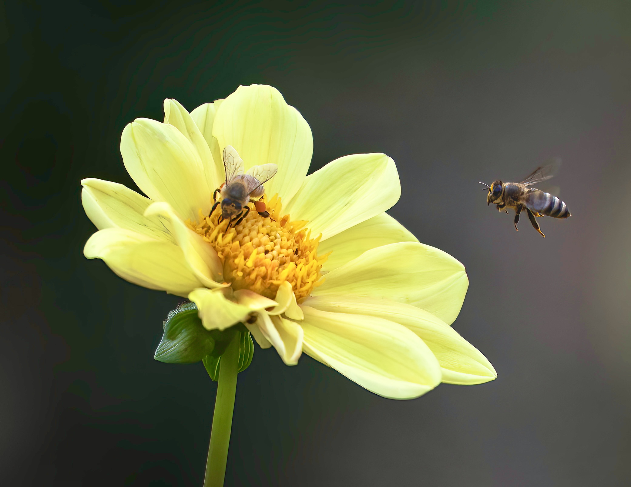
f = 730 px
- Tell me the distance from the camera to the yellow flower. Use millimeters.
= 122
- What width must the gripper clear to close on the green stem in millimeters?
= 3
- I'm curious how long the yellow flower is. Use millimeters.
= 72
- How far is the flower petal at x=423, y=327 from where the picture was taken in millimeters?
= 120
